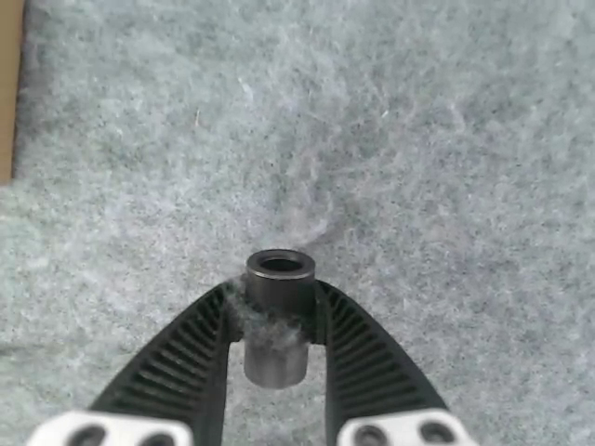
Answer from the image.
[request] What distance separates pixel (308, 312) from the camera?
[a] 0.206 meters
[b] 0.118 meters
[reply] b
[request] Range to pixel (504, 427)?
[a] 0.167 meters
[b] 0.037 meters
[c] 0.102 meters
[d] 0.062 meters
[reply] a
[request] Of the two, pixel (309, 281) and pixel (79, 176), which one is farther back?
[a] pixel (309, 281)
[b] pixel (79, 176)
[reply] b
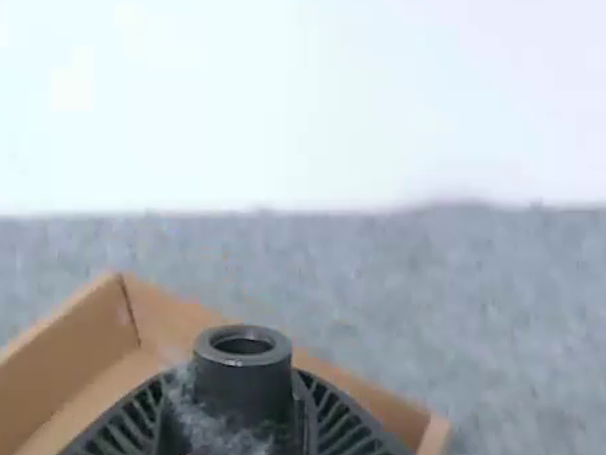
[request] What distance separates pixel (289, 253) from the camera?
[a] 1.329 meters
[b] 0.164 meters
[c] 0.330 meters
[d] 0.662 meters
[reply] c
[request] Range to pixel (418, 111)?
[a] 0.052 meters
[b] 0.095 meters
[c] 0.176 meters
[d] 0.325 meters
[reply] d
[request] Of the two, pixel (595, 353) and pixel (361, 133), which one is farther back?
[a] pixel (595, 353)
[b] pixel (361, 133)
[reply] b
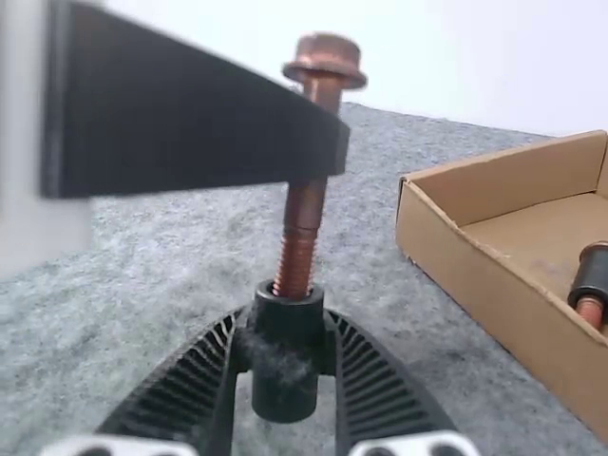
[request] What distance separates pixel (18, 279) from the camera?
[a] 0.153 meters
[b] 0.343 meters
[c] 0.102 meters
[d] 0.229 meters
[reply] d
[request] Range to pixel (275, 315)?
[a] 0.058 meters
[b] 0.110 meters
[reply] b
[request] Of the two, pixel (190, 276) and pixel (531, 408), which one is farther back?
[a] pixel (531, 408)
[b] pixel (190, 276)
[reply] b
